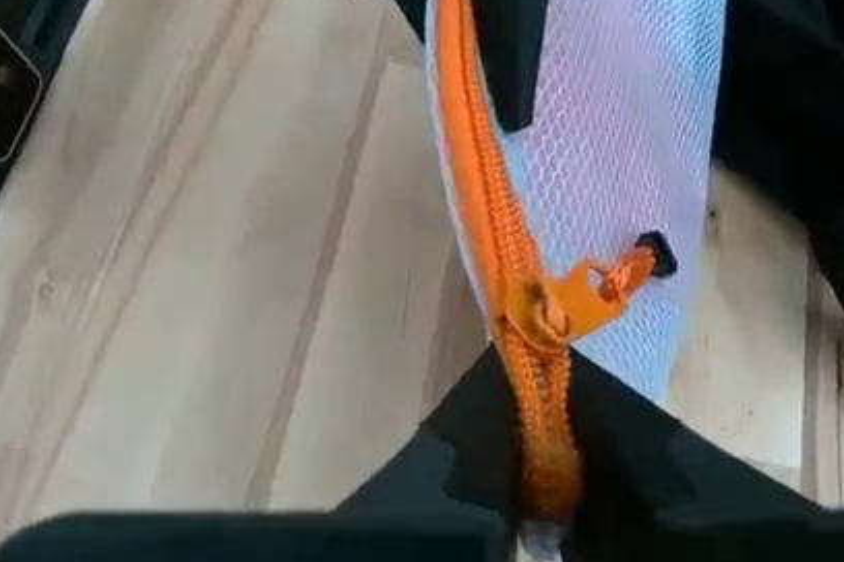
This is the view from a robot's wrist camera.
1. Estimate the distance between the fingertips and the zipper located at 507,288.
The gap is 2.1 centimetres.
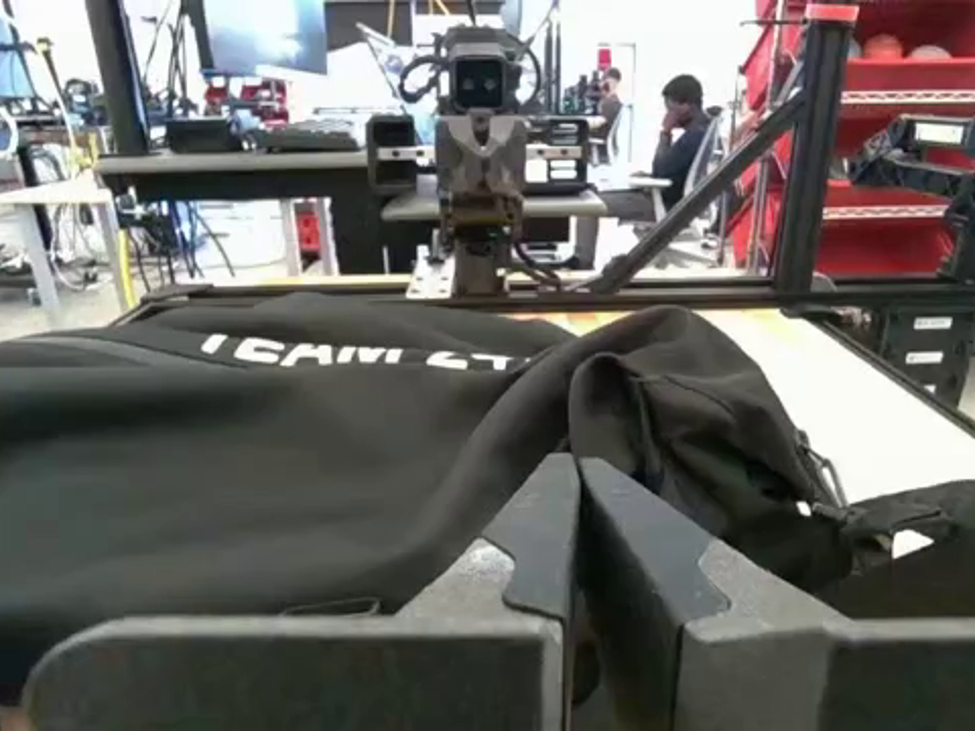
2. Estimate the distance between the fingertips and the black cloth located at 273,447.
The gap is 23.0 centimetres.
